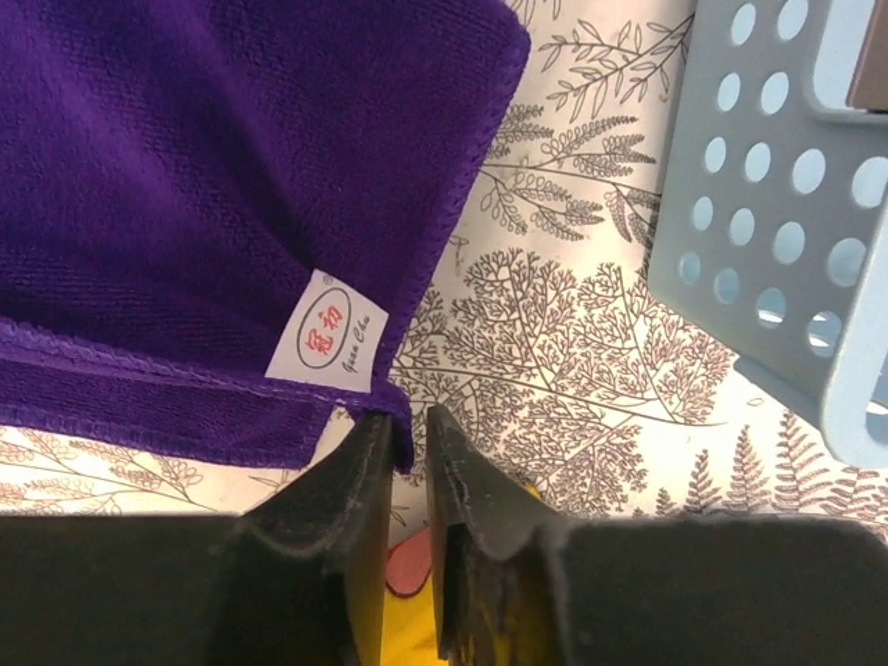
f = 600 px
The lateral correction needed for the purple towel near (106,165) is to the left.
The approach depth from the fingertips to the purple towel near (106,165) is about 0.04 m.
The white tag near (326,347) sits 0.03 m from the gripper's fingertips.
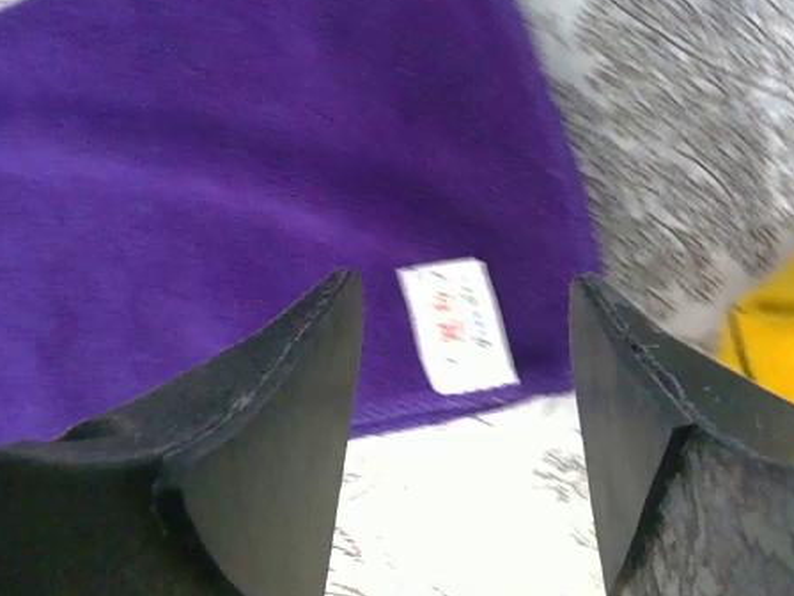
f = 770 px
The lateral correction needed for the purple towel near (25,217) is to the left.
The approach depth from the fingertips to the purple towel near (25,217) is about 0.06 m.
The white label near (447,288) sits 0.06 m from the gripper's fingertips.
